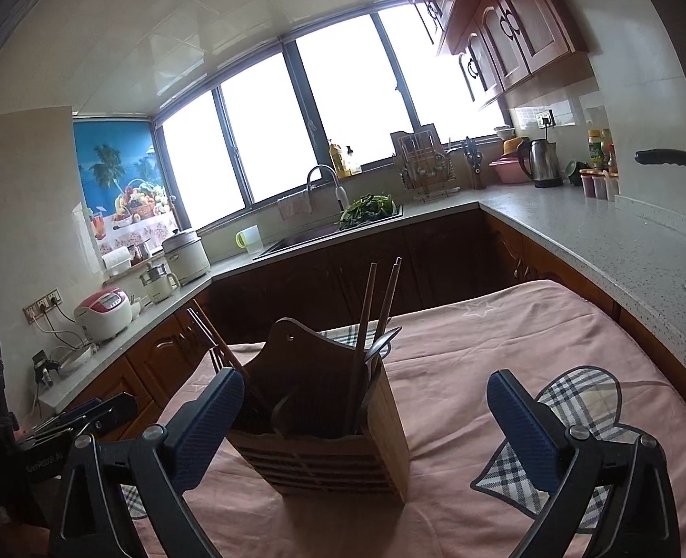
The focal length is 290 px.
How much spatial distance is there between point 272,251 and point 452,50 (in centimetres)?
160.9

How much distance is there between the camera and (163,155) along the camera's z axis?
6.676ft

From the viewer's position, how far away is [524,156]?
1.081m

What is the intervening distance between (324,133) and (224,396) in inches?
79.74

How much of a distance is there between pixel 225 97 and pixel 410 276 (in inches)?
76.91

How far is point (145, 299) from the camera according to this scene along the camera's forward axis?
4.679 feet

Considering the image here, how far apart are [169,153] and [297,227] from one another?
4.787 feet

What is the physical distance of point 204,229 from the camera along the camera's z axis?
2103 millimetres

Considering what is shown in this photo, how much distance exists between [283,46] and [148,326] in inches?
78.50

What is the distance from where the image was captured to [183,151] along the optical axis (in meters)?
2.054

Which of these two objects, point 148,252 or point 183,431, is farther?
point 148,252

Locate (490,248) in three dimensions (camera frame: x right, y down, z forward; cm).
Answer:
(61.3, -13.2, 111.2)

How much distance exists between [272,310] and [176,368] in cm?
58.9

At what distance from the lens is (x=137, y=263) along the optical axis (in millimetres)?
1542

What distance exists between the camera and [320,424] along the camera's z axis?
219mm

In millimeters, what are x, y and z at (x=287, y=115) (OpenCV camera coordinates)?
(-411, -1164, 1841)

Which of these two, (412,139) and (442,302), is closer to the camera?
(442,302)

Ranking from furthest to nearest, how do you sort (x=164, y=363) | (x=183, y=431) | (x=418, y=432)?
(x=164, y=363)
(x=418, y=432)
(x=183, y=431)

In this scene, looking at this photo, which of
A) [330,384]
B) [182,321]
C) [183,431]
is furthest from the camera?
[182,321]

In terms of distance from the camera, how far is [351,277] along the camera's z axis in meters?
1.364

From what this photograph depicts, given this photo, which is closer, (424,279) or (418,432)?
(418,432)

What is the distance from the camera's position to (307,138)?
187.9cm

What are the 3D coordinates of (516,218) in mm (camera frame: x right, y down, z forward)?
(494, -176, 723)
